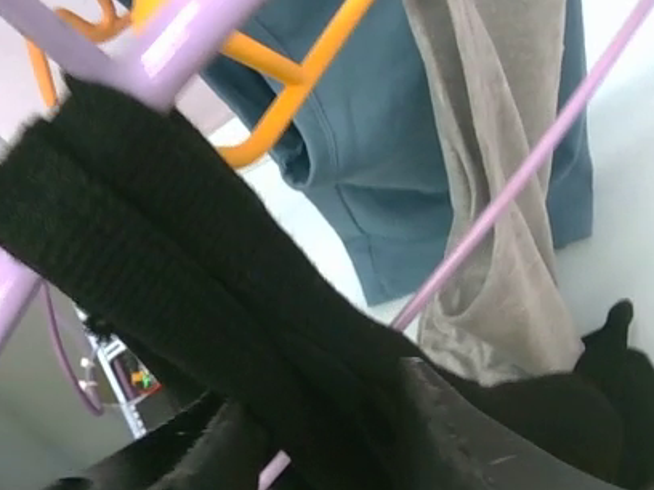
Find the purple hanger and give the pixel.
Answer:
(201, 20)

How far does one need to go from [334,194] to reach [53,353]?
406mm

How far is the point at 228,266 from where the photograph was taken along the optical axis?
107 millimetres

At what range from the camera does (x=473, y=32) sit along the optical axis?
249 millimetres

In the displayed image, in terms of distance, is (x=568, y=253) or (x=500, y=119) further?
(x=568, y=253)

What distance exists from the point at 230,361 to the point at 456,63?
0.636 ft

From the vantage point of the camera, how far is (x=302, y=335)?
11.8cm

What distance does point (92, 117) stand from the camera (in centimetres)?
9.0

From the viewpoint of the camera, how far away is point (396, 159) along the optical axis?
0.400 meters

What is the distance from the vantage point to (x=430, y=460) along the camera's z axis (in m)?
0.094

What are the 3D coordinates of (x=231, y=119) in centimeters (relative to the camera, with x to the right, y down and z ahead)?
(-12.8, -16.7, 85.9)

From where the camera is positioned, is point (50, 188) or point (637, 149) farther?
point (637, 149)

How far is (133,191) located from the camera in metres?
0.095

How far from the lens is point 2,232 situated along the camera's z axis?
8.6 cm

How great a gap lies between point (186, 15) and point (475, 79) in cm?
18.7

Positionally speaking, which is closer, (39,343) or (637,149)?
(637,149)

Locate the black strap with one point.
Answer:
(170, 244)

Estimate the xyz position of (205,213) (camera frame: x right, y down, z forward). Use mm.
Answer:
(-20, -5, 103)
